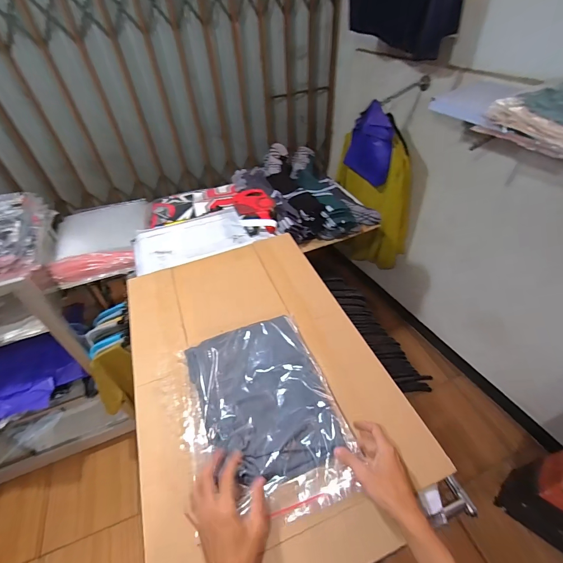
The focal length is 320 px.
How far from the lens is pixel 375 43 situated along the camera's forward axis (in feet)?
5.377

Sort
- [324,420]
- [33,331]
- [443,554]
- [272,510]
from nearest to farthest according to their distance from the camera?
[443,554]
[272,510]
[324,420]
[33,331]

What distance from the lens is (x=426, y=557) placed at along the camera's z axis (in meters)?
0.403

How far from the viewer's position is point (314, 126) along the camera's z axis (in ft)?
7.371

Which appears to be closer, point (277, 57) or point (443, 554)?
point (443, 554)

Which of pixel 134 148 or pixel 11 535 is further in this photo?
pixel 134 148

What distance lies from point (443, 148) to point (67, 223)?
164.1cm

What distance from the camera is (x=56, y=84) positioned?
1624 mm

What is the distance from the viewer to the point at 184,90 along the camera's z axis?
6.093ft

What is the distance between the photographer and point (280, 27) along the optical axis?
1.738 meters

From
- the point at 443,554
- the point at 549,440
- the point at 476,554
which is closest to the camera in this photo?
the point at 443,554

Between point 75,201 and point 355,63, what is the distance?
5.995 feet

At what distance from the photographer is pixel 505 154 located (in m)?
1.247

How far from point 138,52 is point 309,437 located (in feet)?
6.516

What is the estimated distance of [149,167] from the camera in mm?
2004

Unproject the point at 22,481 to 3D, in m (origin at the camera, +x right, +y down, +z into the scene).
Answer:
(-1.160, 0.892, 1.427)

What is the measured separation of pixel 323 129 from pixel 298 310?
6.069 feet

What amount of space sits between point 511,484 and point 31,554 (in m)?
1.924

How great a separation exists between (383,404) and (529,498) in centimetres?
111.2

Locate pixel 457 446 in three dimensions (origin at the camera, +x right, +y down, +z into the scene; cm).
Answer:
(77.6, 73.0, 140.8)

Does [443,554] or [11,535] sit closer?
[443,554]

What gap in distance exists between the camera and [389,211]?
1.595 metres

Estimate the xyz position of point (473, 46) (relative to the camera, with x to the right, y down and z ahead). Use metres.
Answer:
(0.778, -0.955, 1.295)
